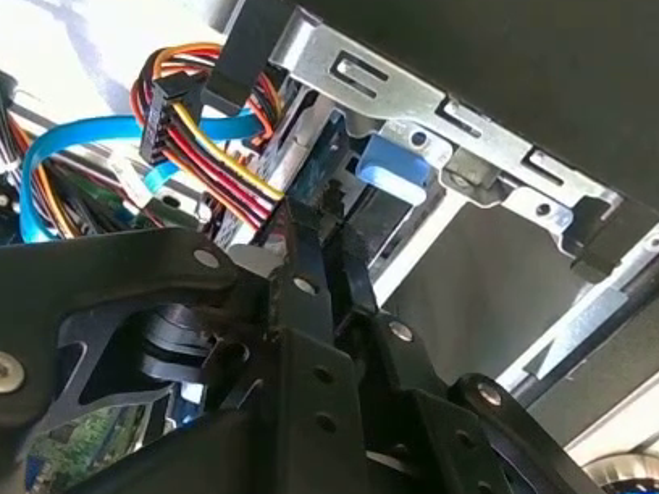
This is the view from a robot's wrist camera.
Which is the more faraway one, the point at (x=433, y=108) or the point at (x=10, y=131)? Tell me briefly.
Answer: The point at (x=10, y=131) sits farther back.
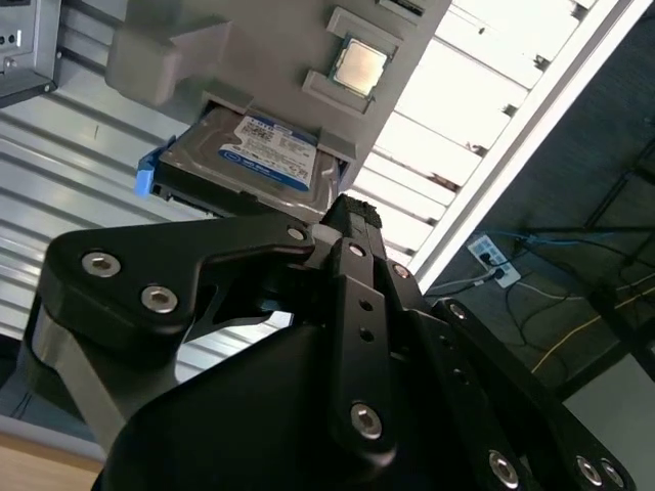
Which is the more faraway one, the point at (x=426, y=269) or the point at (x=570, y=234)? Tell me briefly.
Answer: The point at (x=570, y=234) sits farther back.
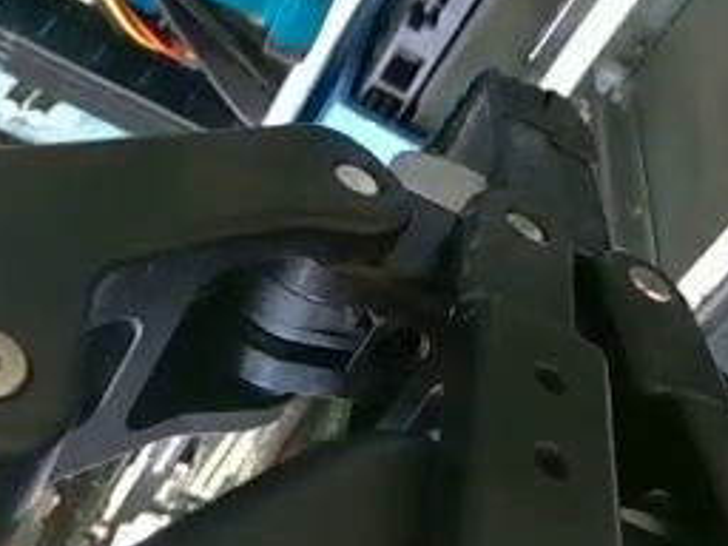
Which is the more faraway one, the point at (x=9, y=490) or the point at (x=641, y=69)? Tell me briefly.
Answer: The point at (x=641, y=69) sits farther back.
